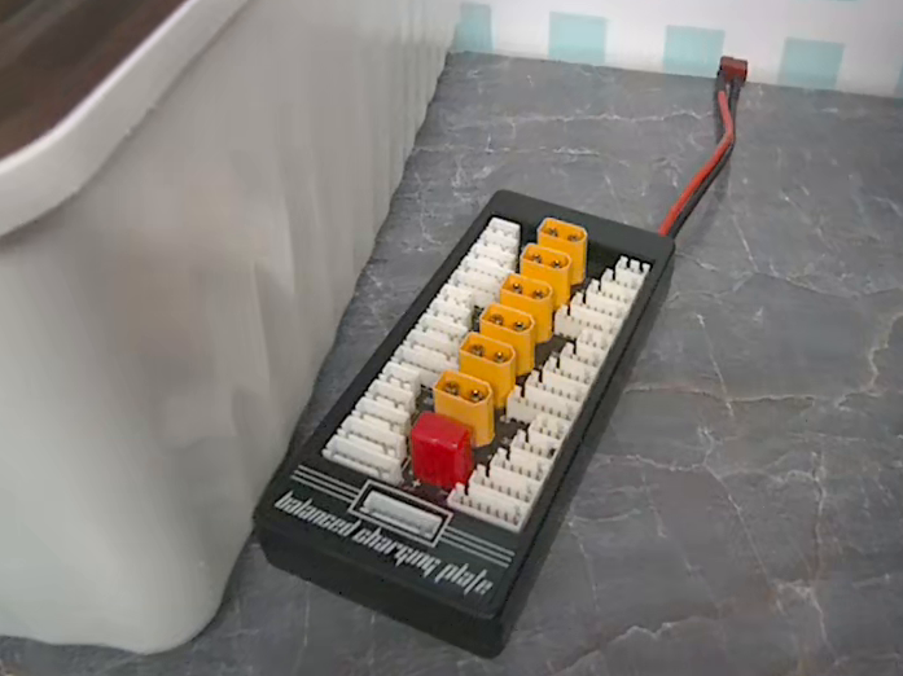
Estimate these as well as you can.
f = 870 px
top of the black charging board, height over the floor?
17 millimetres
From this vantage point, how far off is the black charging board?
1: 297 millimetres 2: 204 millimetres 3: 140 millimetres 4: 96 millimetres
2
